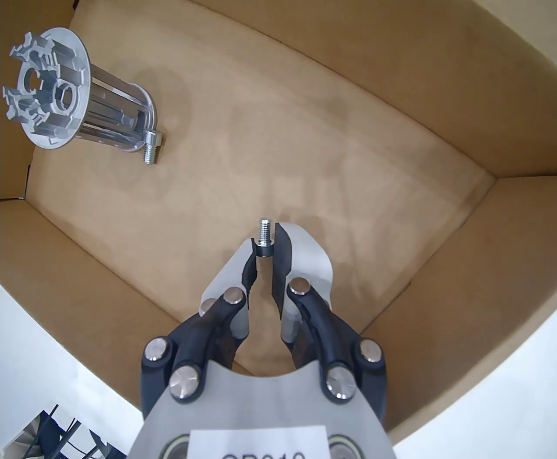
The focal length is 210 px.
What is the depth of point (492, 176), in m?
0.101
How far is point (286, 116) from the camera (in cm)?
11.9
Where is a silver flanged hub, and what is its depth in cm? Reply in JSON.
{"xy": [57, 104], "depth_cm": 8.5}
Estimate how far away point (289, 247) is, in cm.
10.1
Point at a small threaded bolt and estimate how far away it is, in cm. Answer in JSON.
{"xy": [265, 237], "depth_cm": 12.0}
